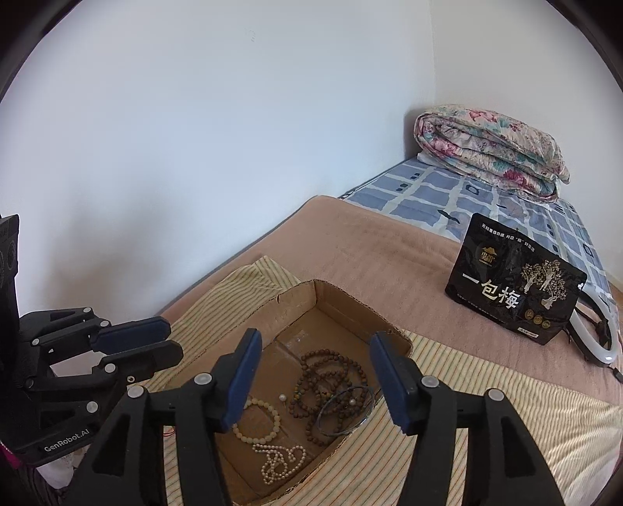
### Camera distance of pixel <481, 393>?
232 mm.

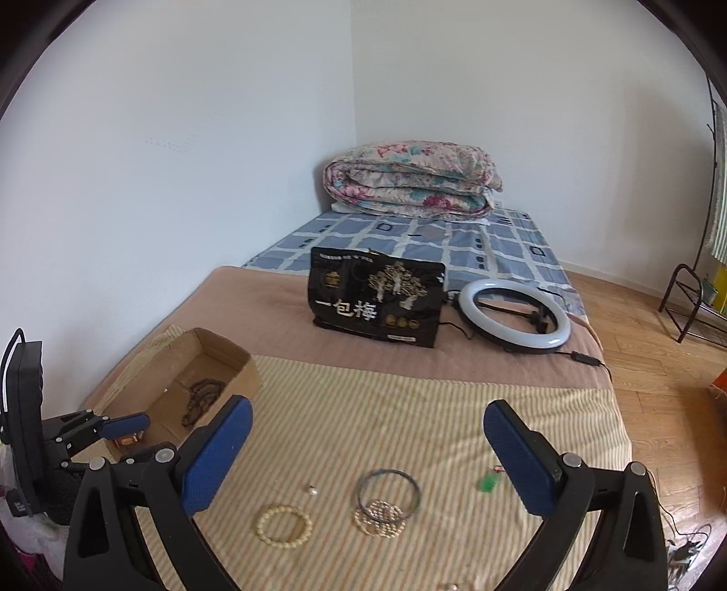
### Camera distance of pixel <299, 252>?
873 mm.

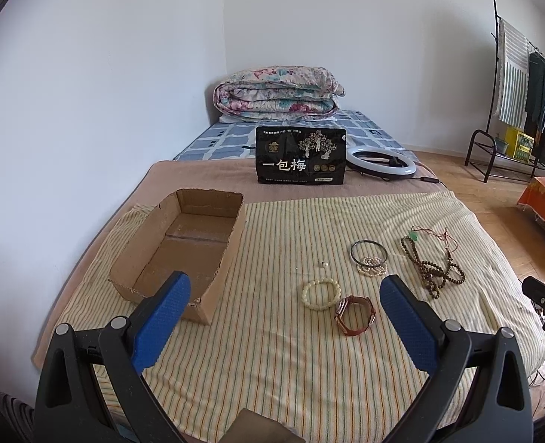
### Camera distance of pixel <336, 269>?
374 mm.

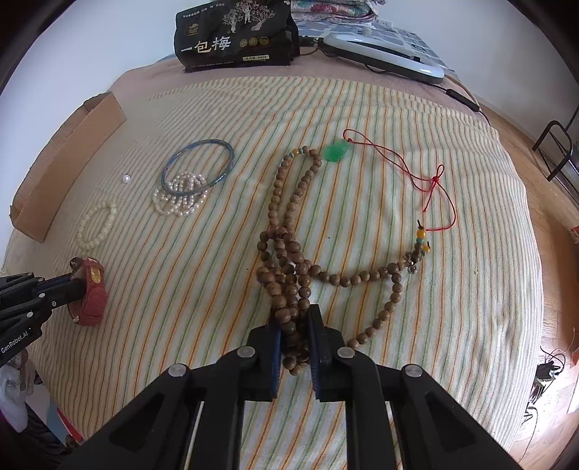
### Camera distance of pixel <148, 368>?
115 mm.

